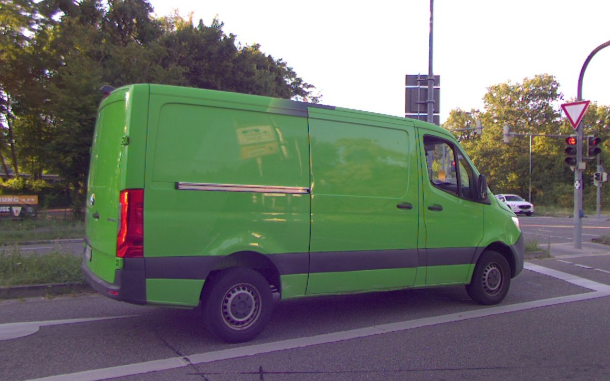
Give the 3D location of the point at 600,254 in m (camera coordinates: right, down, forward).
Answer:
(6.89, 1.43, 12.21)

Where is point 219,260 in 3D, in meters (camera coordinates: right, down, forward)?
(-0.85, 0.65, 5.04)

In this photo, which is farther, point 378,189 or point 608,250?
point 608,250

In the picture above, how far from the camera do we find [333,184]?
5.52 meters

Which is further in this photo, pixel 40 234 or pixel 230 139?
pixel 40 234

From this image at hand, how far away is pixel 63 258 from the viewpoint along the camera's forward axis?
7298 millimetres

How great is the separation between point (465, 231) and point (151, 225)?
3982mm

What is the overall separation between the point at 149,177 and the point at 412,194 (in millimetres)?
3090

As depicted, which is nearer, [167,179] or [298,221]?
[167,179]

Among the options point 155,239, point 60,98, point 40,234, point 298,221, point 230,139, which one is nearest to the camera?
point 155,239

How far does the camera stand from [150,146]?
178 inches

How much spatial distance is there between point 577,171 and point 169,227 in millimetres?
78522

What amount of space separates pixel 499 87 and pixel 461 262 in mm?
77808

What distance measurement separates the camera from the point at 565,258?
36.7 ft

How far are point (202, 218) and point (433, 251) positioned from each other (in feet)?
9.50

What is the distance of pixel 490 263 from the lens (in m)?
6.99

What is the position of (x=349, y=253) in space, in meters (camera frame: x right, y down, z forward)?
(0.47, 0.64, 5.54)

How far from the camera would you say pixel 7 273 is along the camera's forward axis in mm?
6716

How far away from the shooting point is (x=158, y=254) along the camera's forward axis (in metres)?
4.53

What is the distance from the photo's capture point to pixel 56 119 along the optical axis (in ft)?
71.2

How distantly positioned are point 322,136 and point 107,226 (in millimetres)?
2312

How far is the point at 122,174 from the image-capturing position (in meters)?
4.39

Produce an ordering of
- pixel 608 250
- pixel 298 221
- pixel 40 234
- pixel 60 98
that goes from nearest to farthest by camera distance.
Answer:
pixel 298 221
pixel 608 250
pixel 40 234
pixel 60 98
